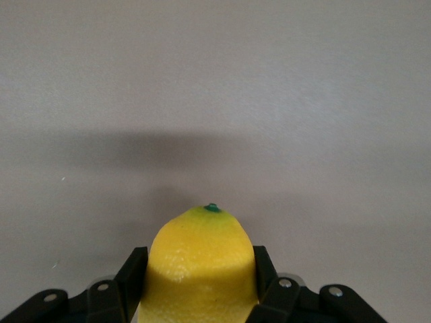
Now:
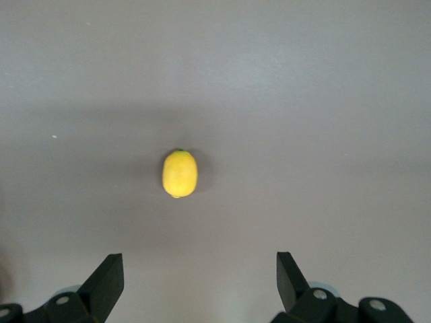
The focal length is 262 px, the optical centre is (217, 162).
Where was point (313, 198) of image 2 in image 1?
out of view
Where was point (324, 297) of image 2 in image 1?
on the gripper
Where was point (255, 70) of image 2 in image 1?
[379, 25]
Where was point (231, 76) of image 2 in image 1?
[321, 38]
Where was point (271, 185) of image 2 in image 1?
[394, 288]
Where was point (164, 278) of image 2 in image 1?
out of view
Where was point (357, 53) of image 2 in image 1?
out of view
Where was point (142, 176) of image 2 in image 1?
[109, 251]
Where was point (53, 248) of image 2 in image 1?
out of view
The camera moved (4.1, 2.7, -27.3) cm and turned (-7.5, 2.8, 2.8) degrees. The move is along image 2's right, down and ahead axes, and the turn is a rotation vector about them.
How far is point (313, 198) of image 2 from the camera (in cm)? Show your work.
In image 1: out of view, so can't triangulate
Estimated depth ≈ 53.4 cm
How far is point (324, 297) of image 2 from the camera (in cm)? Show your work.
In image 1: it moves with the camera, so can't triangulate
Estimated depth ≈ 10.1 cm
